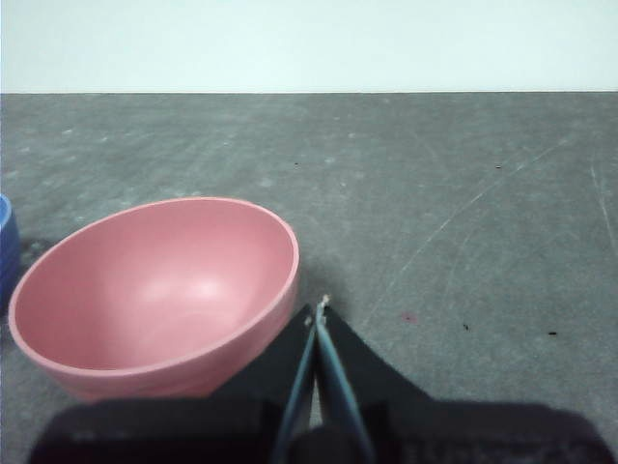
sensor-to-surface at column 272, row 55 distance: 29.0 in
red bowl position in the image: column 155, row 291
